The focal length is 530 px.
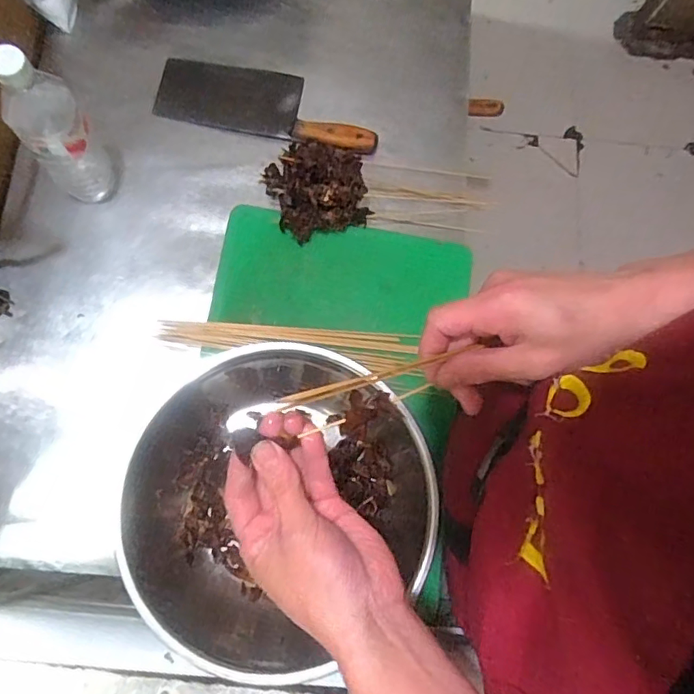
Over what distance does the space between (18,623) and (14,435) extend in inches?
8.07

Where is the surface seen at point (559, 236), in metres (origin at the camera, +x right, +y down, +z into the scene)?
(0.671, -0.355, 1.685)

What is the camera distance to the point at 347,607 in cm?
32.8

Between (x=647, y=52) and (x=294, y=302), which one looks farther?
(x=647, y=52)

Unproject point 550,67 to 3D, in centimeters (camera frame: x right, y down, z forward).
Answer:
(68.0, -94.2, 174.6)

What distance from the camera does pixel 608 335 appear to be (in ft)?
1.09

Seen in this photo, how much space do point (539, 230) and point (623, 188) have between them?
32.9 centimetres

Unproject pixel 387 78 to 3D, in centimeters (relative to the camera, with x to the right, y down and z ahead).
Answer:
(5.8, -39.1, 74.7)

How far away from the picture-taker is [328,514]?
38.4cm

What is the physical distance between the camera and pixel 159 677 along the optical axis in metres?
0.52

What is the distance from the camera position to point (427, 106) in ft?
2.48

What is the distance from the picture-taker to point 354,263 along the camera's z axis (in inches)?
26.41

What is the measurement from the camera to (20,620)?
529 mm

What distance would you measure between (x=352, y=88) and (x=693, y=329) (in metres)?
0.61

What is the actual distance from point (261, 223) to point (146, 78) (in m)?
0.28

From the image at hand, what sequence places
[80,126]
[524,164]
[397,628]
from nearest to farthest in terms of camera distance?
[397,628], [80,126], [524,164]

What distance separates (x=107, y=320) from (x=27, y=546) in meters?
0.27

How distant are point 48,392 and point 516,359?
0.55 meters

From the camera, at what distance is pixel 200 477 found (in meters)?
0.60

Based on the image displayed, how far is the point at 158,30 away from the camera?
72.3cm

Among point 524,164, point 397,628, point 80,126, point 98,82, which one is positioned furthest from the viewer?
point 524,164

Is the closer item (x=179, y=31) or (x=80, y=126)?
(x=80, y=126)

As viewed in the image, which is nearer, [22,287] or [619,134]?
[22,287]
